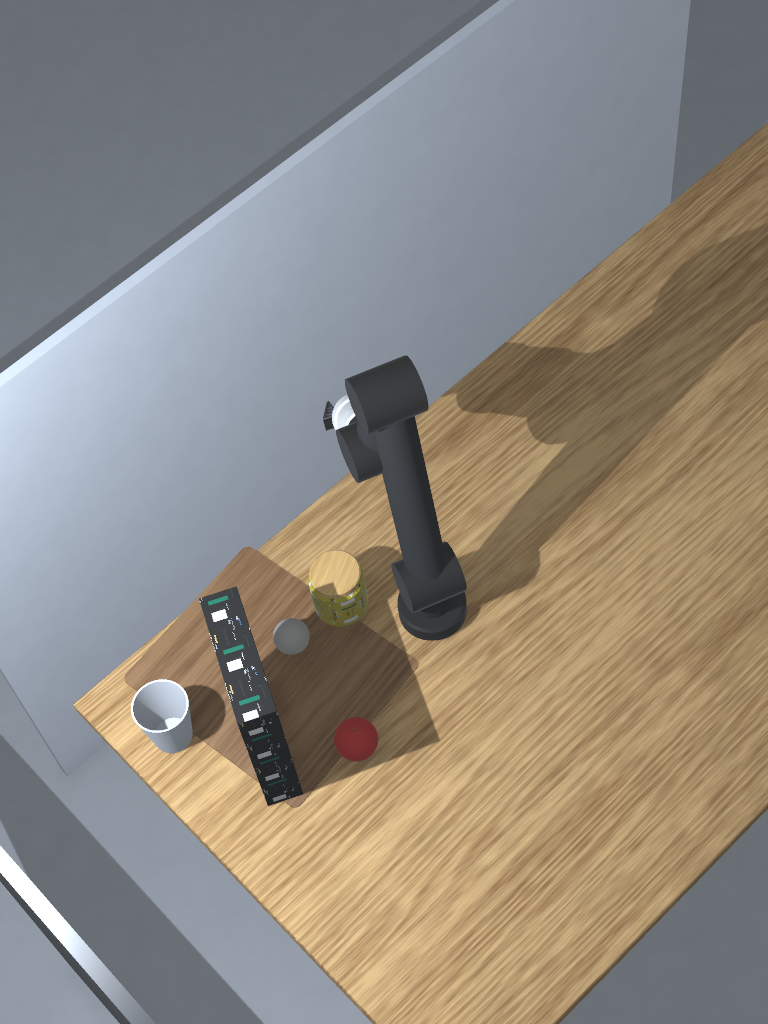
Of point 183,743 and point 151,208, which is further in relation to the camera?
point 151,208

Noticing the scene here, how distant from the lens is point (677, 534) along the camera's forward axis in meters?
2.697

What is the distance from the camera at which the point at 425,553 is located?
248.4 cm

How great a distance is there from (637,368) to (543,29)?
65.7cm

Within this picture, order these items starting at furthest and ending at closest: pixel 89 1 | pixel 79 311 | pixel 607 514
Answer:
pixel 89 1, pixel 79 311, pixel 607 514

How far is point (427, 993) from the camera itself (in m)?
2.352

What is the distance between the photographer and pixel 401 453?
92.03 inches

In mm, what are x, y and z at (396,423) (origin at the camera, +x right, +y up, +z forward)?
(17, 120, 2298)

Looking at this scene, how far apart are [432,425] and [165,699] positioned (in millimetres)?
661

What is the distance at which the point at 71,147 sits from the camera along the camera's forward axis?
4408mm

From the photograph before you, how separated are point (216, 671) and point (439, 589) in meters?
0.382

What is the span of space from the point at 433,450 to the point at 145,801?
109.7cm

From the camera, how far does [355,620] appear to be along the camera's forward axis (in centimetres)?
264.8

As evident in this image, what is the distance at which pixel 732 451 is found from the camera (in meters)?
2.770

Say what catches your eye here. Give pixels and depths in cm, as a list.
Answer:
- ball (291, 636): 259.4 cm
- cup (163, 714): 258.1 cm

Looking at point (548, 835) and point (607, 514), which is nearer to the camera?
point (548, 835)

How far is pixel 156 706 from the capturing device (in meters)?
2.558

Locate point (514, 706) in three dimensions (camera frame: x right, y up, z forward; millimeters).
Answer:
(198, -295, 2566)
